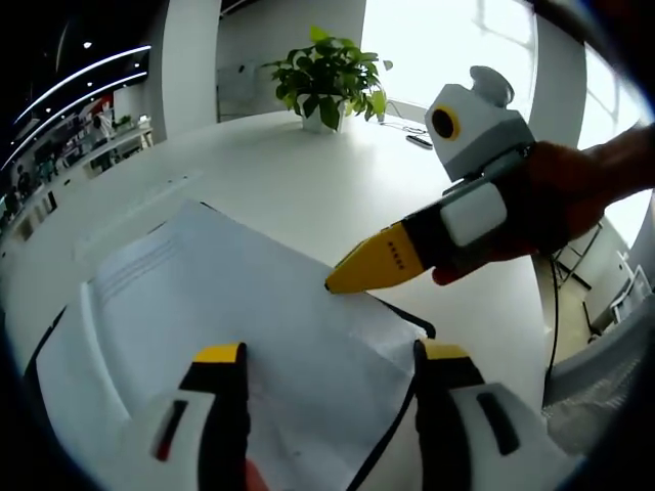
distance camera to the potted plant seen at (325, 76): 0.46m
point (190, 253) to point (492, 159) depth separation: 0.08m
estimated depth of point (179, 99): 1.57m
